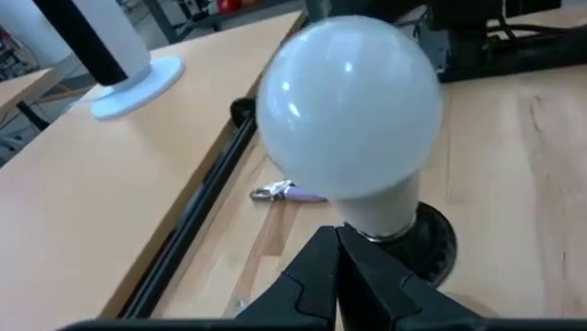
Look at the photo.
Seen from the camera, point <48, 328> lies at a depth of twenty inches.
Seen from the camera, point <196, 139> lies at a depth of twenty-nine inches.
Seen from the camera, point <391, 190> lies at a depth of five inches.
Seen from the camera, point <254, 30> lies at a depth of forty-four inches.
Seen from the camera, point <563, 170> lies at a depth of fifteen inches.
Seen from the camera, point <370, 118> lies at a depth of four inches.
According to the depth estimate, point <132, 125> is thirty-six inches from the camera.
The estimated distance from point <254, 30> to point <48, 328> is thirty-six inches.
